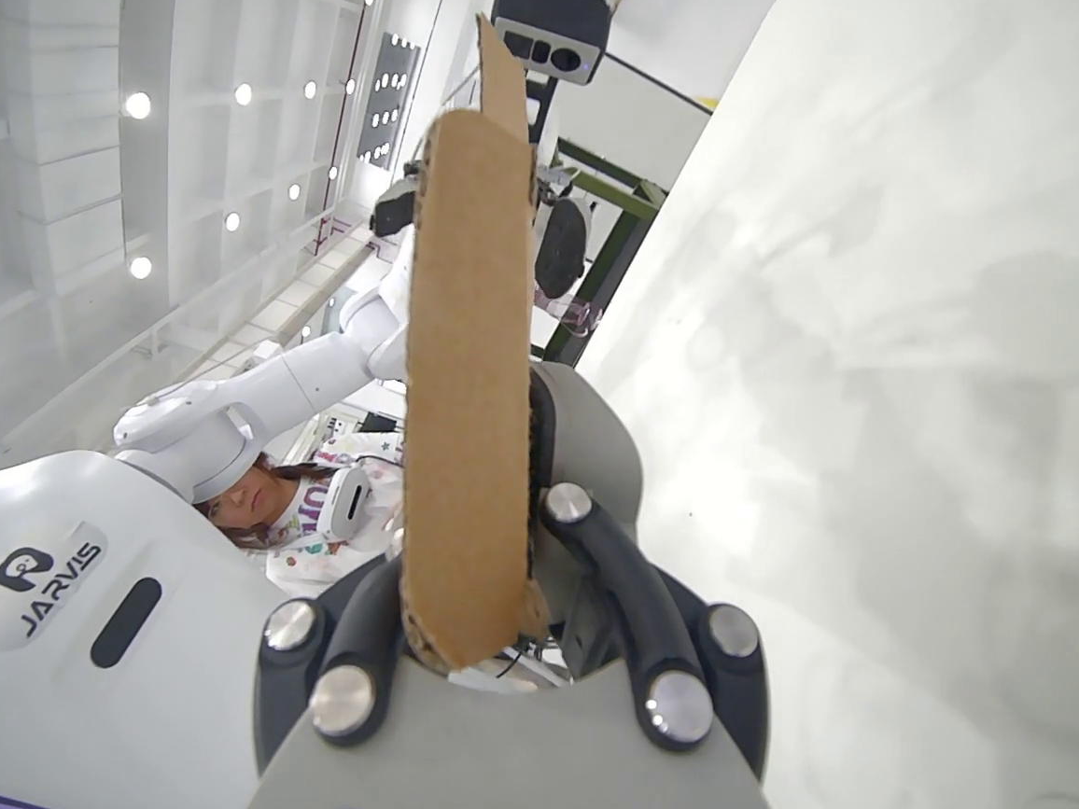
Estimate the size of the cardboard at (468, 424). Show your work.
True span ≈ 9.5 cm
Endpoints: (461, 110), (475, 663)
Apparent span = √((475 − 461)² + (663 − 110)²) = 553 px
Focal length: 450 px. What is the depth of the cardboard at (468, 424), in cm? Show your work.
Depth = focal length × true span / apparent span = 450 × 9.5 / 553 = 7.7 cm
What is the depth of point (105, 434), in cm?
422.5
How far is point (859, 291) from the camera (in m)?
0.280
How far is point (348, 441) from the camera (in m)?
1.053
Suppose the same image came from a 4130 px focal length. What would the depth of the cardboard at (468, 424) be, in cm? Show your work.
Depth = focal length × true span / apparent span = 4130 × 9.5 / 553 = 70.9 cm
